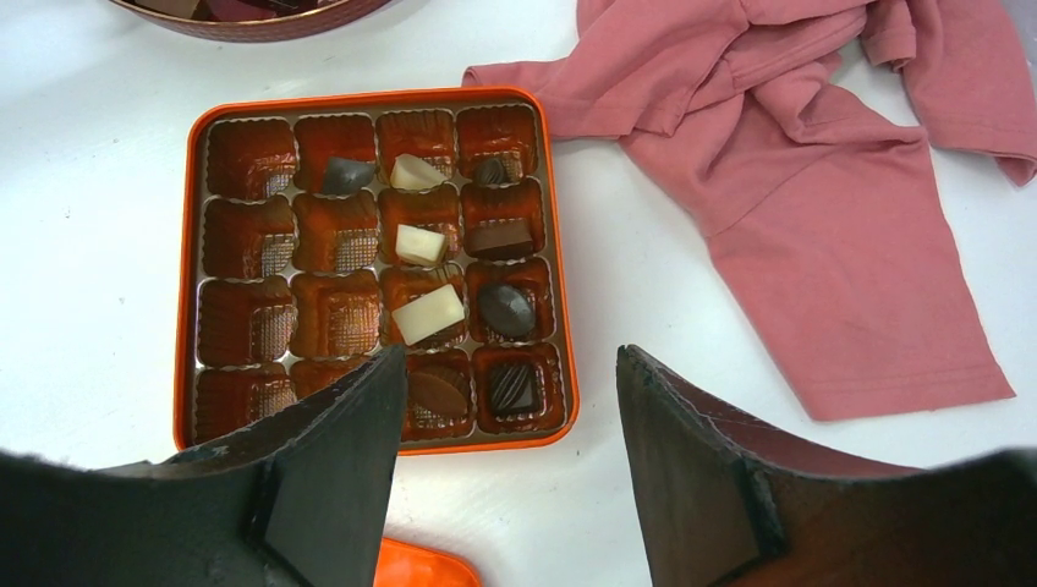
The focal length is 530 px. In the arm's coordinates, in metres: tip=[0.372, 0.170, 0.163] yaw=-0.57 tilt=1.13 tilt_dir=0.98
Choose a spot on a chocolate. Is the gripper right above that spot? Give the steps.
Chocolate: at (505, 308)
Where the gripper would land: (498, 387)
Offset right in the picture ≈ 0.003 m
Offset up in the picture ≈ 0.041 m
Picture right, in the arm's axes = (cos(yaw), sin(yaw)) = (cos(-0.57), sin(-0.57)) = (0.842, -0.540)
Picture up, in the arm's axes = (-sin(yaw), cos(yaw)) = (0.540, 0.842)
Move = offset right × picture right + offset up × picture up = 0.003 × (0.842, -0.540) + 0.041 × (0.540, 0.842) = (0.025, 0.033) m
New position = tip + move = (0.372, 0.170) + (0.025, 0.033) = (0.397, 0.203) m
Length of the move = √(0.025² + 0.033²) = 0.041 m
Lined up (within 0.02 m)? 0.041 ≥ 0.02, so no
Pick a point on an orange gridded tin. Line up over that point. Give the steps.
Orange gridded tin: at (296, 280)
Where the gripper would land: (498, 387)
Offset right in the picture ≈ -0.104 m
Offset up in the picture ≈ 0.052 m
Picture right, in the arm's axes = (cos(yaw), sin(yaw)) = (cos(-0.57), sin(-0.57)) = (0.842, -0.540)
Picture up, in the arm's axes = (-sin(yaw), cos(yaw)) = (0.540, 0.842)
Move = offset right × picture right + offset up × picture up = -0.104 × (0.842, -0.540) + 0.052 × (0.540, 0.842) = (-0.059, 0.100) m
New position = tip + move = (0.372, 0.170) + (-0.059, 0.100) = (0.313, 0.270) m
Length of the move = √((-0.059)² + 0.100²) = 0.116 m
Lined up before the move (within 0.02 m)? 0.116 ≥ 0.02, so no
